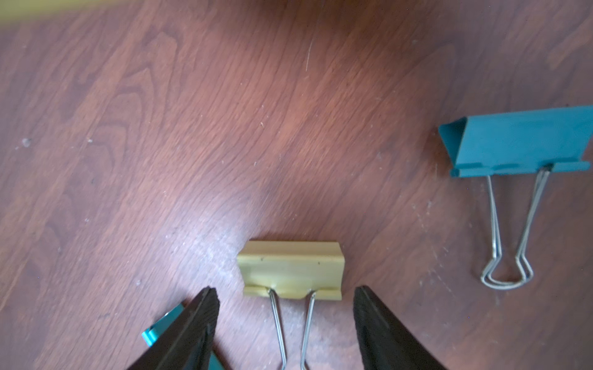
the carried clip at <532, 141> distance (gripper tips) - 12.5 centimetres
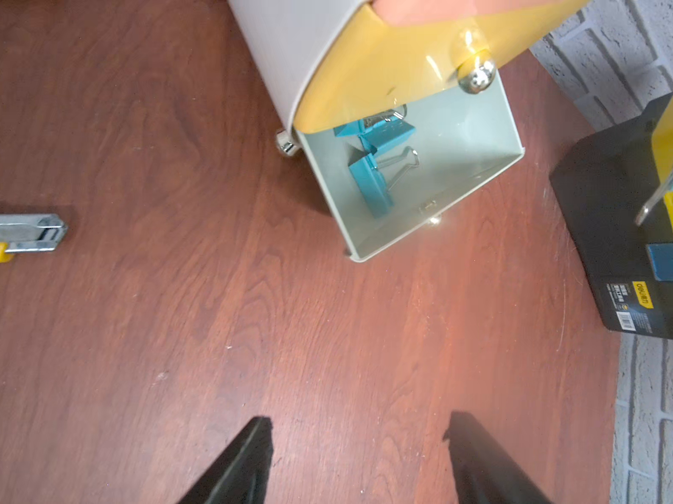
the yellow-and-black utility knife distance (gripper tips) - 21.3 centimetres
